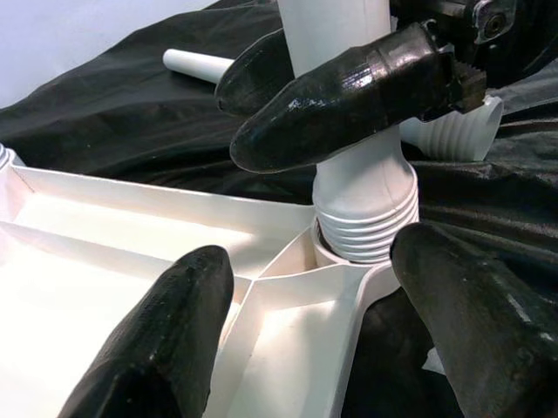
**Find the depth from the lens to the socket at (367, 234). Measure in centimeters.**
It's roughly 14.8 centimeters from the lens.

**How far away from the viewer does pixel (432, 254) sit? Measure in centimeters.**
About 8.3 centimeters from the camera.

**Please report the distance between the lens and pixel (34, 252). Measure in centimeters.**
Close to 24.1 centimeters.

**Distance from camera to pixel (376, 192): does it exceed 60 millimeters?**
yes

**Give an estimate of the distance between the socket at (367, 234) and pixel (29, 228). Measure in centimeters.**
approx 21.6 centimeters

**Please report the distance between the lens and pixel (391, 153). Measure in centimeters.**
About 13.2 centimeters from the camera.

